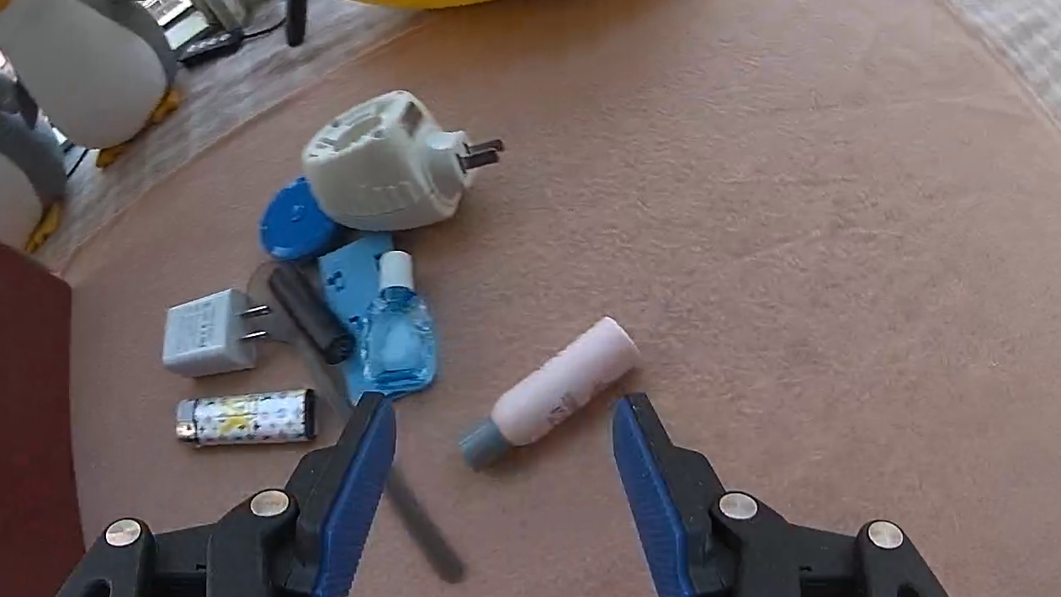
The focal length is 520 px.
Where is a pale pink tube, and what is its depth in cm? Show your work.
Pixel: (605, 352)
Edge pixels: (465, 460), (628, 335)
Apparent span = √((628 - 465)² + (460 - 335)²) = 205 px
Actual span ≈ 7.2 cm
Depth = focal length × actual span / apparent span = 520 × 7.2 / 205 = 18.3 cm
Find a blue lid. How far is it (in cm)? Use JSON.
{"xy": [296, 230], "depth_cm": 24.0}
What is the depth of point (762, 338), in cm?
17.9
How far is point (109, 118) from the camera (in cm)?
32.3
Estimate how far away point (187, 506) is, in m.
0.202
